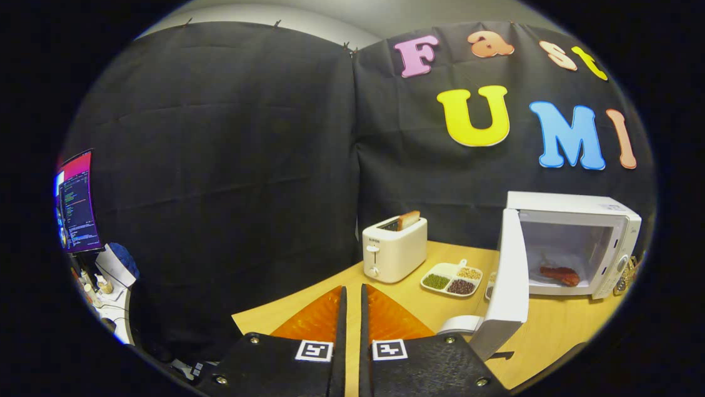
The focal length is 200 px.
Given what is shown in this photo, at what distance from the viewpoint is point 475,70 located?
59.8cm

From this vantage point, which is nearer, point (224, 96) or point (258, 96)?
point (224, 96)

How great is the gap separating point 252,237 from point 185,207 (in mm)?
280

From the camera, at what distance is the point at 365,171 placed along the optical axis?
1024mm

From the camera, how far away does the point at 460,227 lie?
756 millimetres

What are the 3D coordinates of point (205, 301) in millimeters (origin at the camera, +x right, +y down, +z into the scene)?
(-553, 427, 517)

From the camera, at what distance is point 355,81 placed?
100.4cm

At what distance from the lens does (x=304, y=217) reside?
82.0cm

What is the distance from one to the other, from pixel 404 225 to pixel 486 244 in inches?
18.11

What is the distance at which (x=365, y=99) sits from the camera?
97.9cm

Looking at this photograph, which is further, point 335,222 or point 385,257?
point 335,222

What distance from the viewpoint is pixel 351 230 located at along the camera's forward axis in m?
1.013

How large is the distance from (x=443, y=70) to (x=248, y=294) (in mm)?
1380

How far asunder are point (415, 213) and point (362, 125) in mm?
674

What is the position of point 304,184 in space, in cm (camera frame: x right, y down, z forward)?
(-19.4, -6.8, 81.3)

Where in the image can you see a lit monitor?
[77,201]

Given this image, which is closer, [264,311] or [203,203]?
[264,311]

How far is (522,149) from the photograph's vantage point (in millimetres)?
552
